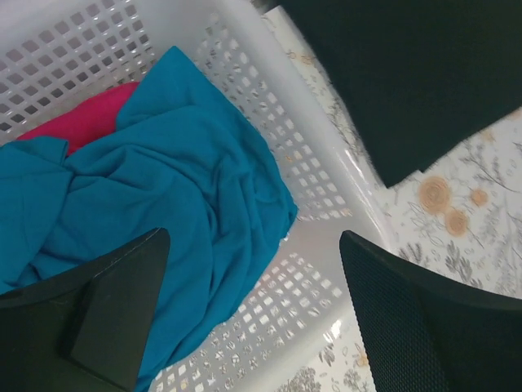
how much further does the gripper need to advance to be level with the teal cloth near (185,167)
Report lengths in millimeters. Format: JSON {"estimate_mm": 80}
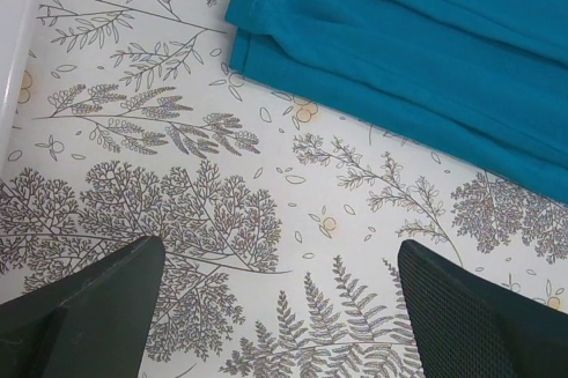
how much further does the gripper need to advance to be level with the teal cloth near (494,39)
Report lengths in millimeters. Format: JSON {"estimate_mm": 165}
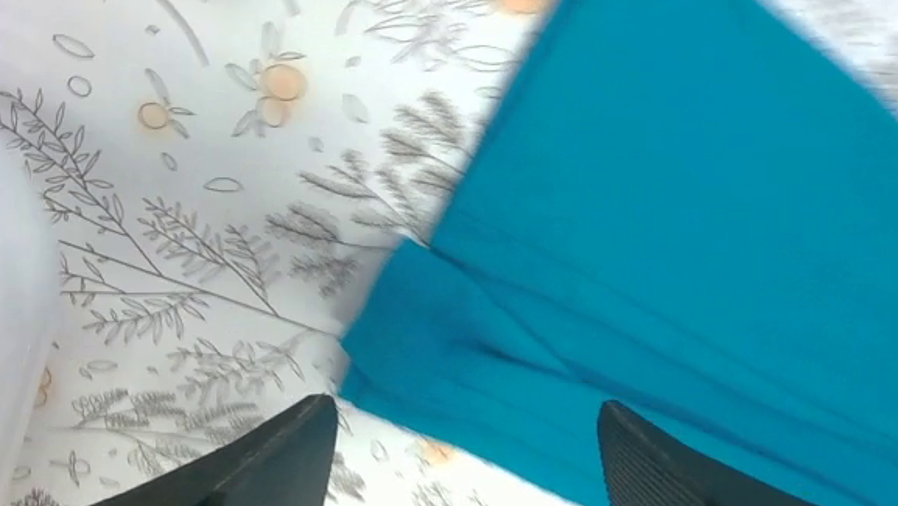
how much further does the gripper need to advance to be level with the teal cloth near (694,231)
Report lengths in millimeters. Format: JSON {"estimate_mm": 102}
